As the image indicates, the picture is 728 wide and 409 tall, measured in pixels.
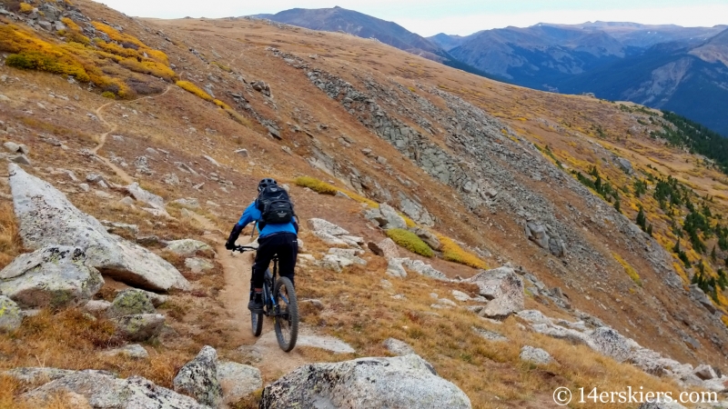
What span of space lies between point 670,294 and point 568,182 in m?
17.8

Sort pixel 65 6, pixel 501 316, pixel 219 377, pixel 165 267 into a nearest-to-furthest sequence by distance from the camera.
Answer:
pixel 219 377
pixel 165 267
pixel 501 316
pixel 65 6

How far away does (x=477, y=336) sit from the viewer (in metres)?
12.2

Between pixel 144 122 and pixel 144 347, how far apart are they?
25.5 meters

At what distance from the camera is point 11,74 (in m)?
27.1

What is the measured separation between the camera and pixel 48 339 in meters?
6.77

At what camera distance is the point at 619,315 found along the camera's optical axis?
39.8 meters

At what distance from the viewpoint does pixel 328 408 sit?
5.76 m

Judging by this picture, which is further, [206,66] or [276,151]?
[206,66]

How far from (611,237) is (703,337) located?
1365 cm

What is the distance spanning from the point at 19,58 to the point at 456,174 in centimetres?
3699

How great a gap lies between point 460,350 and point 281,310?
4.86 m

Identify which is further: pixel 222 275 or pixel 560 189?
pixel 560 189

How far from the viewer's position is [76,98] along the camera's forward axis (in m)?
28.7

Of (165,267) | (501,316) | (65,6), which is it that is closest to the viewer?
(165,267)

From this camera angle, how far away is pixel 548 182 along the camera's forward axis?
2306 inches

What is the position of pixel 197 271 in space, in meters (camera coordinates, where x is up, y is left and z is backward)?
(-1.85, 4.61, -12.52)

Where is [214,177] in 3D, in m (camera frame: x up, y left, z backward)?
(1.48, 8.28, -25.09)

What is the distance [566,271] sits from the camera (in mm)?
42438

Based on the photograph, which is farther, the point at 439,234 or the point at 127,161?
the point at 439,234

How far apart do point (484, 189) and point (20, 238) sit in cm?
4310

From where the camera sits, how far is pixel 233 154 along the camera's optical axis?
102 feet

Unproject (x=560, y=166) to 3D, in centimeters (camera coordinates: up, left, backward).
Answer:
(611, -3170, -7338)
